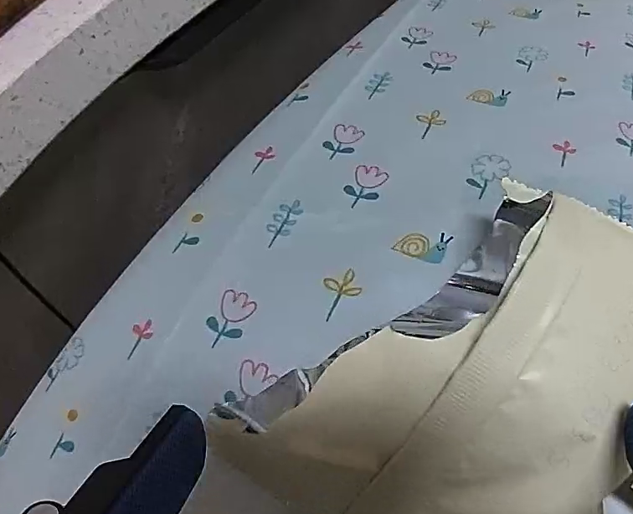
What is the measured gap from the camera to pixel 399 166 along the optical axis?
21.4cm

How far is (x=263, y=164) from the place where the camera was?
9.06 inches

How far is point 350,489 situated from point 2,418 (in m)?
0.234

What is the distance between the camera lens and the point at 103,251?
287 mm

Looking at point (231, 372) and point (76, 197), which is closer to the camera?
point (231, 372)

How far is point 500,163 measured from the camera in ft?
0.673

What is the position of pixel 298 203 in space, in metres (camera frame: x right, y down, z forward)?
(-0.008, -0.022, 0.212)

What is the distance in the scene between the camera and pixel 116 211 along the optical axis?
0.936ft

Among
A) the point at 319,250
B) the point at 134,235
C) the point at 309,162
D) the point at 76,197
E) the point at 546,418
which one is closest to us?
the point at 546,418

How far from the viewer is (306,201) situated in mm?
213

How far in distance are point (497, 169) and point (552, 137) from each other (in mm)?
34

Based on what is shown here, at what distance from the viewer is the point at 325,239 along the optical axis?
199 millimetres

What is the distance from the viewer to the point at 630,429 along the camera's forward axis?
9.5 centimetres

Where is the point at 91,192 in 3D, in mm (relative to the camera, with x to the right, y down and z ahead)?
(-125, -34, 263)

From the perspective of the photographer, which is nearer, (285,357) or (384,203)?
(285,357)

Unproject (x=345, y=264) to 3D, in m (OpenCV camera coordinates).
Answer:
(0.011, 0.003, 0.190)

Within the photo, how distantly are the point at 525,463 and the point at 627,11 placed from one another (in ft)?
1.018

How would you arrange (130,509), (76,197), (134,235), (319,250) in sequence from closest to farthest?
(130,509)
(319,250)
(76,197)
(134,235)

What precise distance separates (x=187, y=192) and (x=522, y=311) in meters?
0.266

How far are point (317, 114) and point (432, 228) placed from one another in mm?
91

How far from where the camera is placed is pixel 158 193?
310mm

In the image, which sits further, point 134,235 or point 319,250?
point 134,235

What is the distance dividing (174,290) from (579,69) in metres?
0.227
